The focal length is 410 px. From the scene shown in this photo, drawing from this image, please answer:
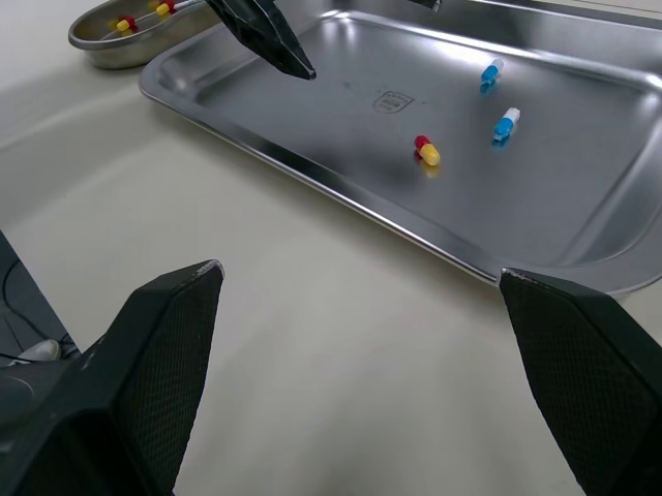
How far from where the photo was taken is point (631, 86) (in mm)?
229

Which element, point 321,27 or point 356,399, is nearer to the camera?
point 356,399

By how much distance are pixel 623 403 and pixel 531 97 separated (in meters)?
0.221

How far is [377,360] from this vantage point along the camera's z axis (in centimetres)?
14.2

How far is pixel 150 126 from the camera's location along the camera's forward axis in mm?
268

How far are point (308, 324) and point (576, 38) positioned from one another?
24.2 centimetres

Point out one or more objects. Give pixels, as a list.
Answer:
- tray [310,115]

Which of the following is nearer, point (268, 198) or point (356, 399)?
point (356, 399)

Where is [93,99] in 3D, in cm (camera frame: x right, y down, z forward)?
(-18.5, -11.7, 30.8)

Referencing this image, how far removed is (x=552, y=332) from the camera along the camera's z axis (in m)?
0.079

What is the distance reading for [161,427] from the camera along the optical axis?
65mm

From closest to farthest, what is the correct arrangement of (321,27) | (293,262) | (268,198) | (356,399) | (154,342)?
(154,342) → (356,399) → (293,262) → (268,198) → (321,27)

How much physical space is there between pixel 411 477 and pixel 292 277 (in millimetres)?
87

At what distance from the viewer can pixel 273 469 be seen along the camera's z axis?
0.399 ft

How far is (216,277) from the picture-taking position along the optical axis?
100 mm

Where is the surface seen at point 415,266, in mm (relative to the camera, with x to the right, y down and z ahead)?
(34, 6, 165)

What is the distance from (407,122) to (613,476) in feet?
0.668

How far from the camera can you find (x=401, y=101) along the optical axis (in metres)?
0.249
